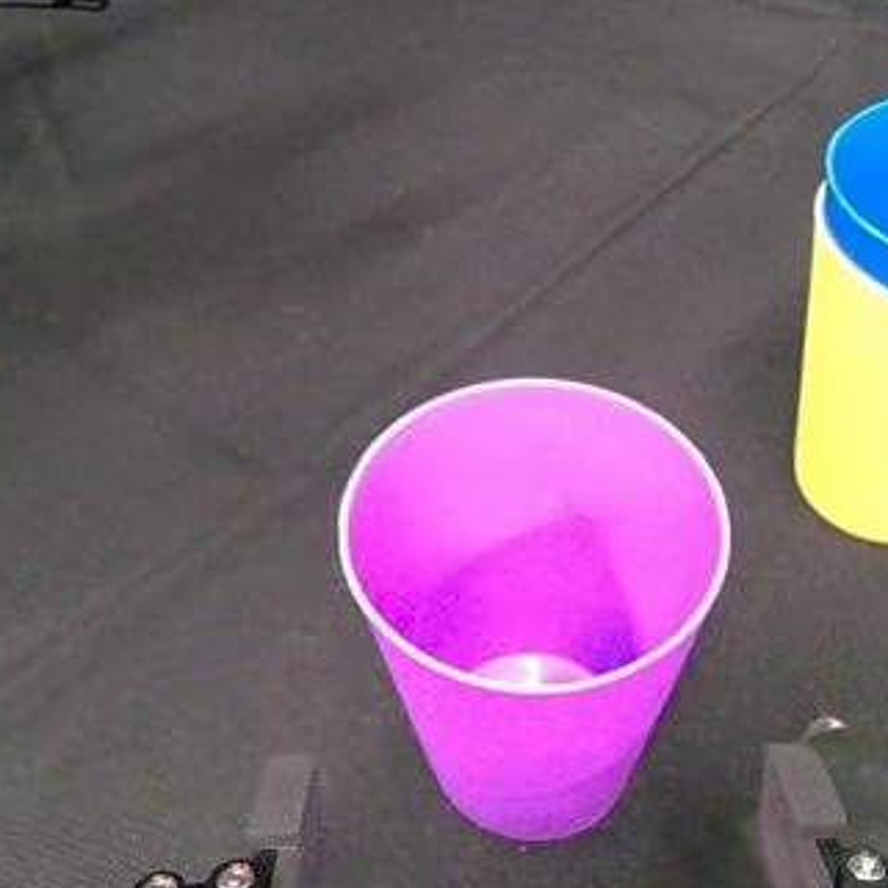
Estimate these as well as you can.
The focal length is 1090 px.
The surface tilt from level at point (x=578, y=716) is 82°.
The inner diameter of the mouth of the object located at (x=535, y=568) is 6.0 centimeters.
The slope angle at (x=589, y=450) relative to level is 85°.
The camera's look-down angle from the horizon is 49°.
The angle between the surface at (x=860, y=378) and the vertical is 8°.
